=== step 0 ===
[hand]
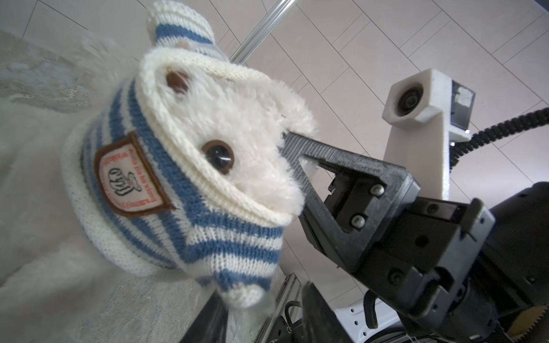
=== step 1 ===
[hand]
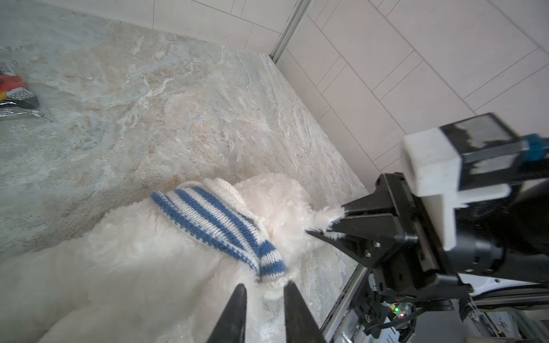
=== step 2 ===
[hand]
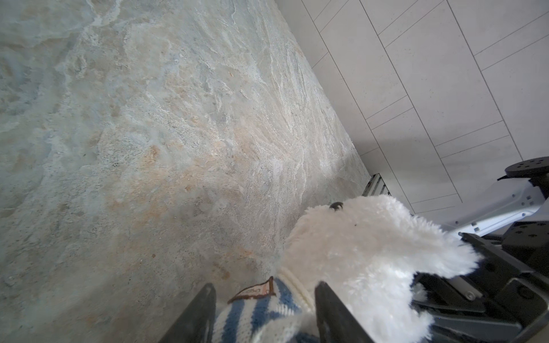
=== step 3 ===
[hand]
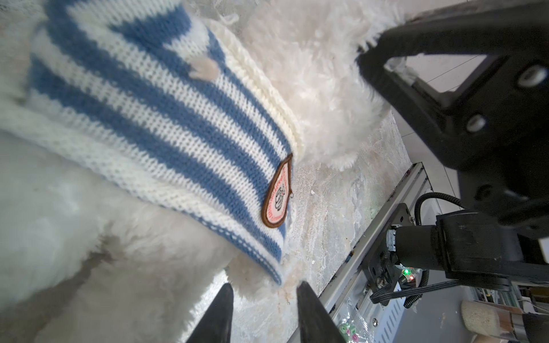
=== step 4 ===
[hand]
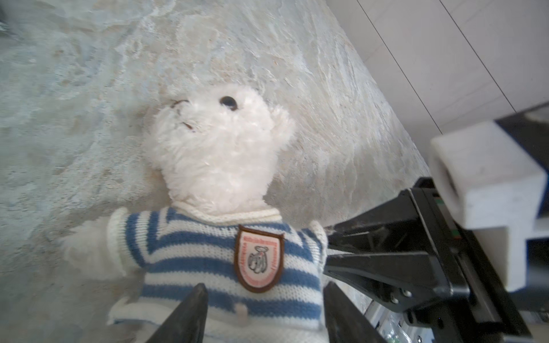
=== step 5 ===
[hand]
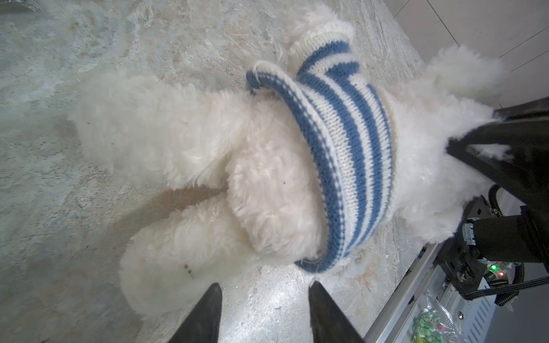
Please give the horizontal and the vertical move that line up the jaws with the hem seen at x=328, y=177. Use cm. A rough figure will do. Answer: The offset is 3 cm to the right and 5 cm up.
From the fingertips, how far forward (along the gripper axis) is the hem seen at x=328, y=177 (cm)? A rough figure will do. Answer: Approximately 2 cm.
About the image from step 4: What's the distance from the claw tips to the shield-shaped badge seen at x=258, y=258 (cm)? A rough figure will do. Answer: 3 cm, roughly.
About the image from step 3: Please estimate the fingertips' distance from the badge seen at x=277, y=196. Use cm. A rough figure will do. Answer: Something like 5 cm.
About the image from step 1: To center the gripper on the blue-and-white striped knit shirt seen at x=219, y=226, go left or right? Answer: Left, that's it.
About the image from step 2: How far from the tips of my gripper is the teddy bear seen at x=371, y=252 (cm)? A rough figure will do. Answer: It's 8 cm.
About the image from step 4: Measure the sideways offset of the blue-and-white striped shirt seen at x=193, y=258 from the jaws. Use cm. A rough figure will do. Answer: 4 cm to the left, roughly.
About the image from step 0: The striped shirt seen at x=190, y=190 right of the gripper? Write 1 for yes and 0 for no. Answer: 0
